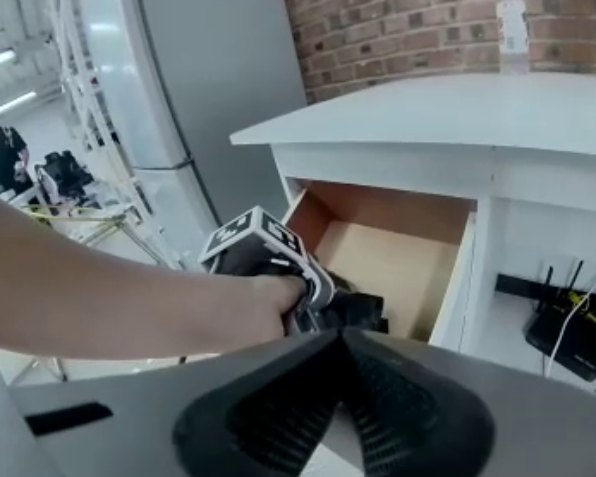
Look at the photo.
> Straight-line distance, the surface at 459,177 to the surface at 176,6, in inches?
About 28.2 in
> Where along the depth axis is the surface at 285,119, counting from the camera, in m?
About 0.391 m
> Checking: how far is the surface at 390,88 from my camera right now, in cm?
About 48.0 cm
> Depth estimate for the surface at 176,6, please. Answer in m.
About 0.462 m
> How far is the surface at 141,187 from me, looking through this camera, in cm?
About 96.9 cm
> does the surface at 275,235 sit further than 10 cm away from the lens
Yes
